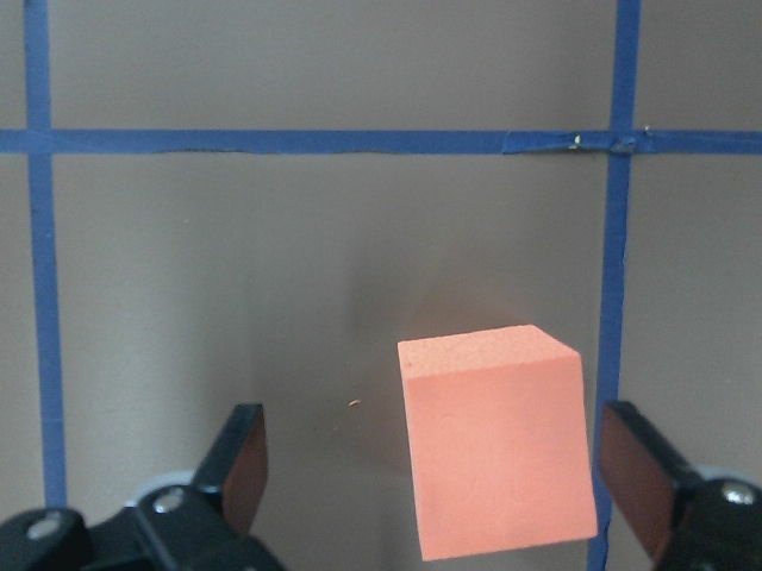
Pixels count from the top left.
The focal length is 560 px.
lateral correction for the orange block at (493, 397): Right
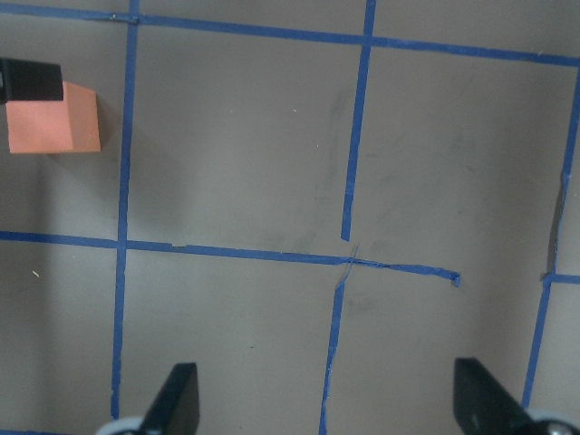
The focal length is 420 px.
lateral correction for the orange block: Left
